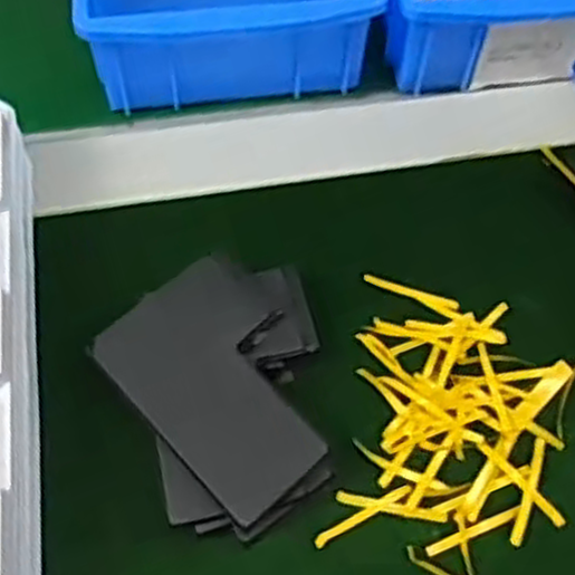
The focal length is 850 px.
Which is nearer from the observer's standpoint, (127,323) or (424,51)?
(127,323)

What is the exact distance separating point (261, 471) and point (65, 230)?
17.8cm

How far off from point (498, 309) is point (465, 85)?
12.0 centimetres

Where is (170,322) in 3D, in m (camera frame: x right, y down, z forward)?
(-0.044, 0.013, 0.326)

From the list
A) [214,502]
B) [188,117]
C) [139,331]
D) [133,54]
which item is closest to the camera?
[214,502]

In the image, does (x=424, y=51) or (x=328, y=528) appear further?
(x=424, y=51)

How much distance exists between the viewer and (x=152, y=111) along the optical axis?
0.402 meters

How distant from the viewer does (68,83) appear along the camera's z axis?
17.96 inches

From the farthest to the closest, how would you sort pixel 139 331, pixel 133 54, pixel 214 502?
pixel 133 54 → pixel 139 331 → pixel 214 502

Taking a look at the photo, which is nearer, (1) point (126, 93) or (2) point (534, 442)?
(2) point (534, 442)

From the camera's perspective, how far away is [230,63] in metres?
0.379

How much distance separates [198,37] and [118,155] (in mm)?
67

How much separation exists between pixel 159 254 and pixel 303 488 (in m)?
0.173

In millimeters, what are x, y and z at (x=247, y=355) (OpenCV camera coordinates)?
(-15, 25, 318)

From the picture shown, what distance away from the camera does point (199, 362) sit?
0.318m

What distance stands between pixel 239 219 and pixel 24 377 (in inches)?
6.36

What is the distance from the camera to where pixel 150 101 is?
0.391 meters

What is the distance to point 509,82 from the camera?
40.6cm

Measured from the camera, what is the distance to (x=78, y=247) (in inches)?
16.45

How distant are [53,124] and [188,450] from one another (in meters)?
0.231

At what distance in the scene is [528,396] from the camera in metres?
0.330

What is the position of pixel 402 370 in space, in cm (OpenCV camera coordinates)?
(4.5, 3.2, 33.5)

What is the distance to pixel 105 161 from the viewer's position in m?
0.388
